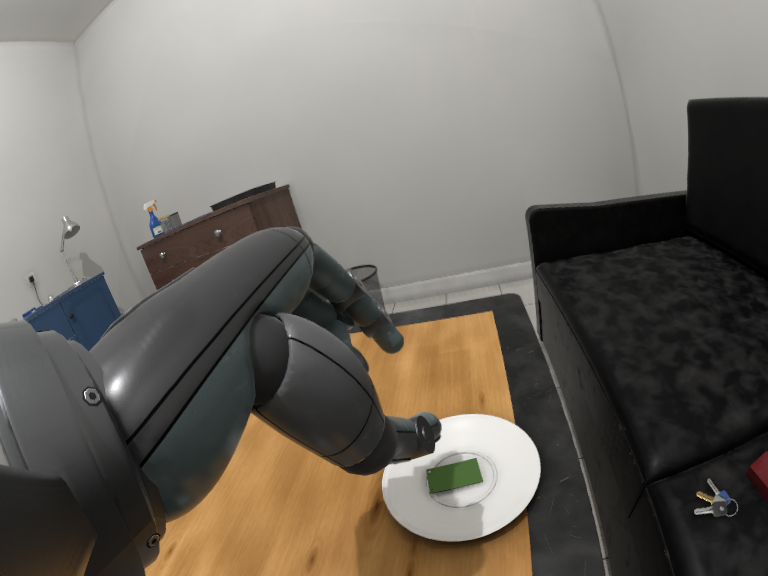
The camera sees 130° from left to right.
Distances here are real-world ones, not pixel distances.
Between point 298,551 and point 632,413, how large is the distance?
1.633 feet

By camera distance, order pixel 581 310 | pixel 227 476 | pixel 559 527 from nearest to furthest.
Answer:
pixel 559 527, pixel 227 476, pixel 581 310

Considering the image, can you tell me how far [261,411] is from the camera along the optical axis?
0.279 ft

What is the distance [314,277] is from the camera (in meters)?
0.157

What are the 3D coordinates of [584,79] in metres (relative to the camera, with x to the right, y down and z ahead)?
(1.011, -1.051, 1.268)

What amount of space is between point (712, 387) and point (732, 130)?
2.389 ft

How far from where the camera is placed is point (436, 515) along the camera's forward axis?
24.6 cm

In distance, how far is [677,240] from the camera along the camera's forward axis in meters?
0.841

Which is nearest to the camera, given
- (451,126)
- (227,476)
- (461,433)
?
(461,433)

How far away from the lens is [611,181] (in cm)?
145.3

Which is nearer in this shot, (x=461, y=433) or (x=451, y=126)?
(x=461, y=433)

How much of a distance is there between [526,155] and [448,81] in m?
0.534

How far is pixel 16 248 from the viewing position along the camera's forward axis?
49.34 inches

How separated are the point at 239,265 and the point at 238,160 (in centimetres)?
199.8

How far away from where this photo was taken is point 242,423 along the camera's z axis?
70 millimetres

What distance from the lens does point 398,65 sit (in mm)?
1424

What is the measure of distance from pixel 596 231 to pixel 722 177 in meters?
0.475

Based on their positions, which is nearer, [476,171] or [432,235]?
[476,171]

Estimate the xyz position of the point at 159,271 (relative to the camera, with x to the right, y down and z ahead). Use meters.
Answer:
(-1.299, -0.095, 1.659)

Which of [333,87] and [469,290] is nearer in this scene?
[333,87]

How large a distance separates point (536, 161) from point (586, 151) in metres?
0.290

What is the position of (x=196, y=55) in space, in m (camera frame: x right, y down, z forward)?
(-1.152, -1.429, 1.507)

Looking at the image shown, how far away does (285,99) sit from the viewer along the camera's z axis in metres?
1.578
